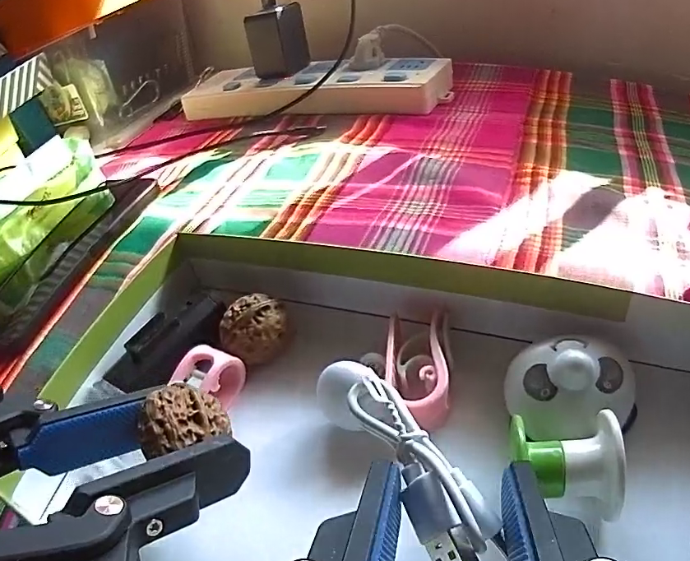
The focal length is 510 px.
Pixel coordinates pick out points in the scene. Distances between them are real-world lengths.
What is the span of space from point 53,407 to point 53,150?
30.9cm

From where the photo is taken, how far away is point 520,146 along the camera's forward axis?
1.031 feet

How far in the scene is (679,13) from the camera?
353mm

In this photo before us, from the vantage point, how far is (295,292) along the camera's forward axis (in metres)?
0.223

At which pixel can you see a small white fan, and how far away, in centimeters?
[569, 386], 14.6 centimeters

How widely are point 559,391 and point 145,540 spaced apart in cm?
12.8

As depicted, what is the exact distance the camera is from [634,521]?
0.124 m

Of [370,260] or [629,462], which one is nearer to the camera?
[629,462]

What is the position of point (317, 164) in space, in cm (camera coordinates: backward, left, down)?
(-33.2, 2.0, -7.7)

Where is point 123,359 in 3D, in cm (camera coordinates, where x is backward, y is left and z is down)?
(-19.6, 9.4, 3.0)

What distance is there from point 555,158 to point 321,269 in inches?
7.16

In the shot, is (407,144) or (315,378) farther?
(407,144)

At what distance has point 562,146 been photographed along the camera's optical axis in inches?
12.12

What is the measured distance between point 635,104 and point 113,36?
1.740ft

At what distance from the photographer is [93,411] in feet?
0.449

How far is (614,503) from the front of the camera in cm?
11.2

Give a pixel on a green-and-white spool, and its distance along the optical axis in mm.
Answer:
(573, 456), 122 mm

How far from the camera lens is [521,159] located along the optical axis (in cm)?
30.0

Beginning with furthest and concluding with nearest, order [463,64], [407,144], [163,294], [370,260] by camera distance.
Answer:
[463,64], [407,144], [163,294], [370,260]

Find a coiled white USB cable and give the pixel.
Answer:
(425,456)
